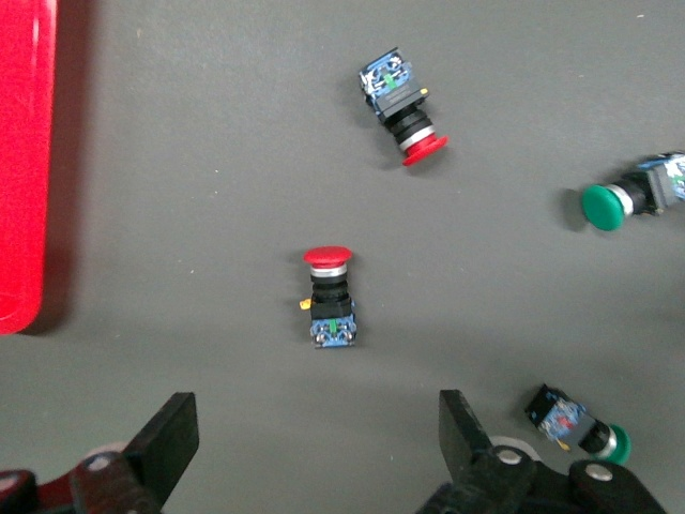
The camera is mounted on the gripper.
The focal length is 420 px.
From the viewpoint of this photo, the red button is 0.323 m away.
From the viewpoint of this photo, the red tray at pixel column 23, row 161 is 0.325 m away.
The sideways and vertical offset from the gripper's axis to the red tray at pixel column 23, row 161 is 0.245 m left and 0.127 m up.
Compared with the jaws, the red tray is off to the left.
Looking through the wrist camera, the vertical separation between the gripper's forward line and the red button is 0.022 m up.
